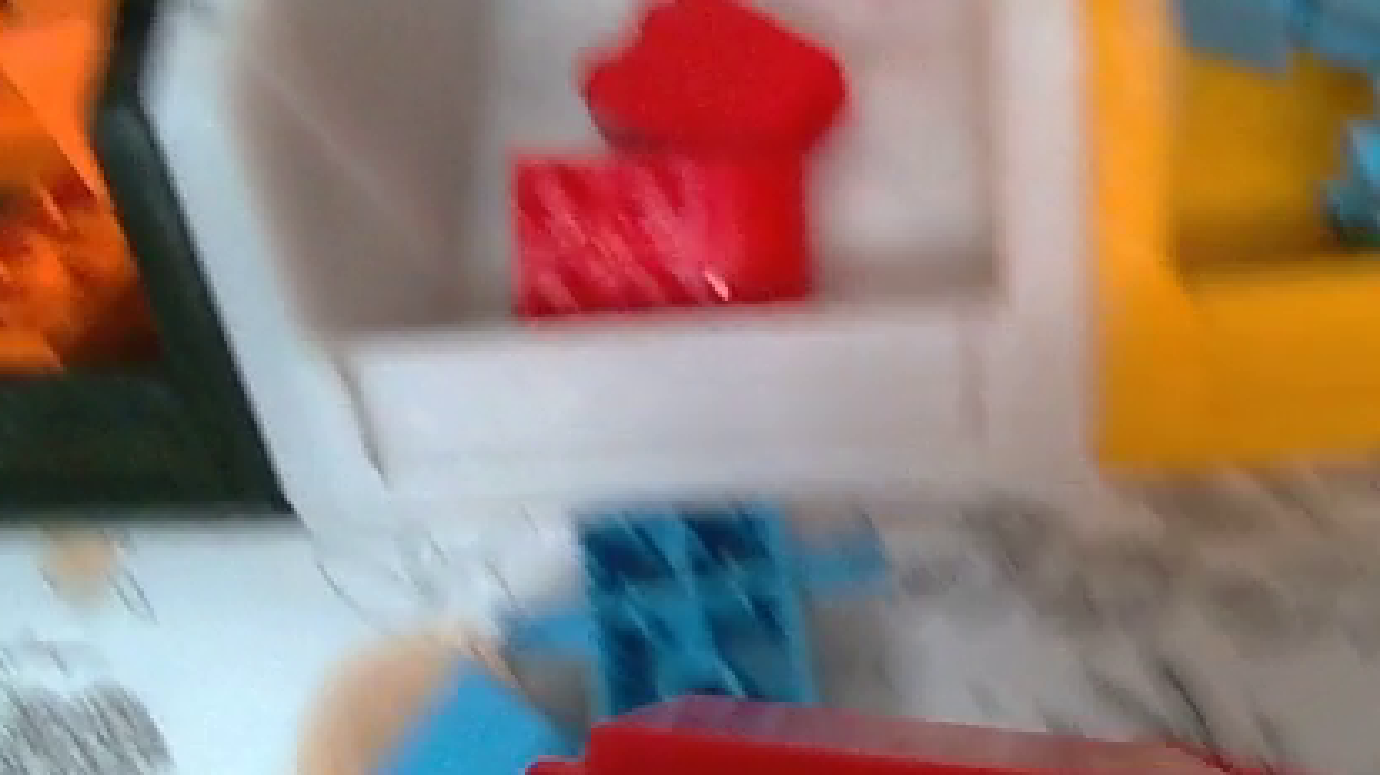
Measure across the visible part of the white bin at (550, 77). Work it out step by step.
Actual size ≈ 12.1 cm
Edge pixels: (145, 87), (1077, 66)
Apparent size = √((1077 − 145)² + (87 − 66)²) = 932 px
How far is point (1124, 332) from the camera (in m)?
0.17
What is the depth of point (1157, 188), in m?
0.17
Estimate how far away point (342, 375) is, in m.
0.19
